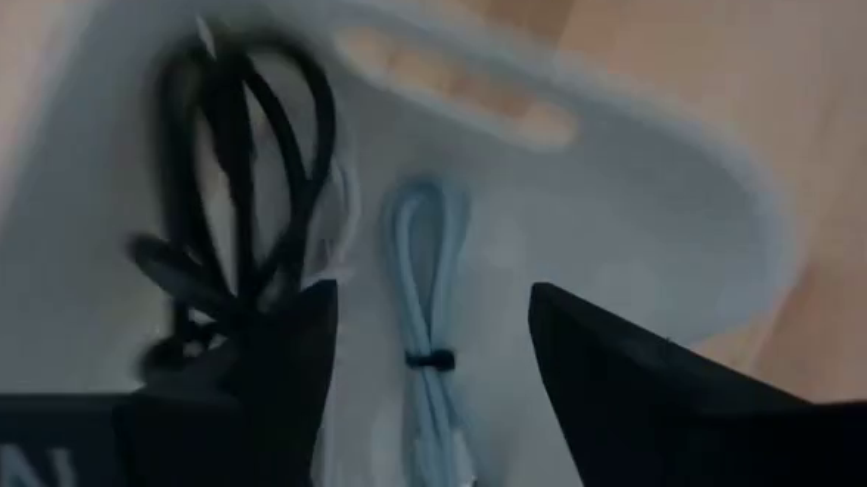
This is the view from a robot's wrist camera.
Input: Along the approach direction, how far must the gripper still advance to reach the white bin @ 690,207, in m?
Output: about 0.056 m
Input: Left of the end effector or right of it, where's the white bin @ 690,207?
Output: right
